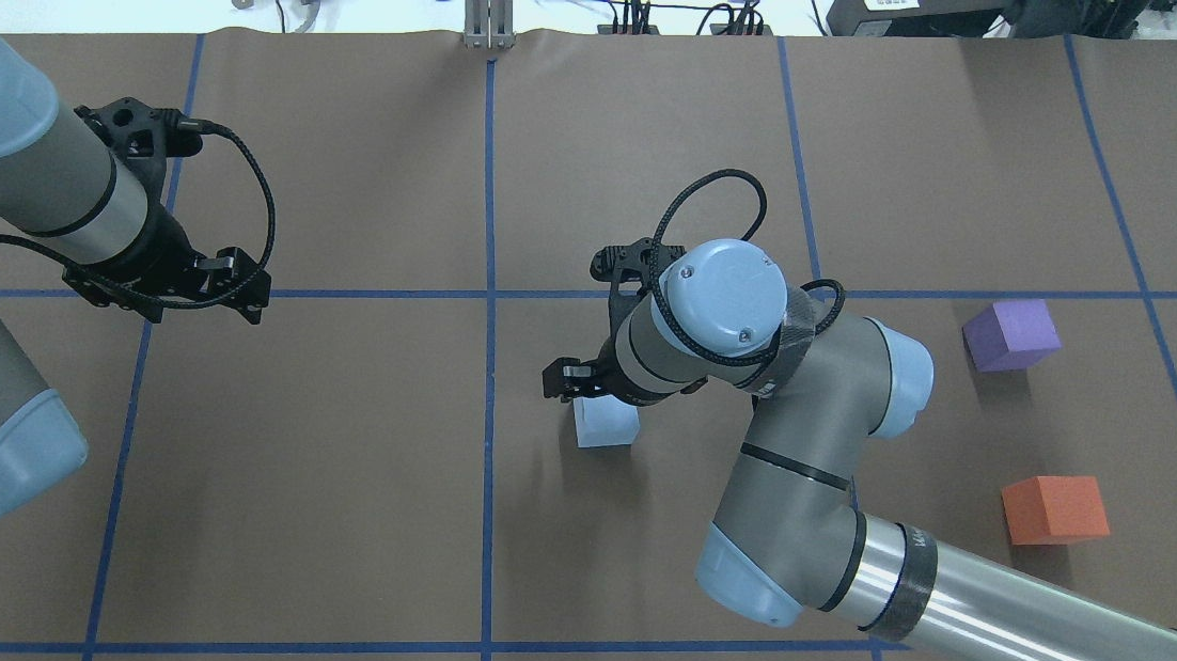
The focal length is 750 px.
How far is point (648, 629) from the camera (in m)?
0.765
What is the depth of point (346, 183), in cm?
95.1
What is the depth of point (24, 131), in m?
0.392
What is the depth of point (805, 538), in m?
0.494
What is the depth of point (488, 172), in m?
0.966
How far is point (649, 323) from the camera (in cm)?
52.7
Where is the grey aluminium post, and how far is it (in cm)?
(488, 25), 99.1 cm
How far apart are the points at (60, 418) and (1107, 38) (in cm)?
136.0
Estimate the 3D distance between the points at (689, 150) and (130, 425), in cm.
75.9
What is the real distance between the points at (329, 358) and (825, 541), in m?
0.575
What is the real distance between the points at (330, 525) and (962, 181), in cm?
90.2
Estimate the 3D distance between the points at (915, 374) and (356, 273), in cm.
62.4
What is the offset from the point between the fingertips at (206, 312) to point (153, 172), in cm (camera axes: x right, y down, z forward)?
2.4, -8.3, -15.3
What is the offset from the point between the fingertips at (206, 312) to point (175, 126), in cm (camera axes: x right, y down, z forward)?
3.0, -12.3, -13.1
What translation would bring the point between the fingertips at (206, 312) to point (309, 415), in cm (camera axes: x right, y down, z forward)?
4.8, 10.1, 17.0
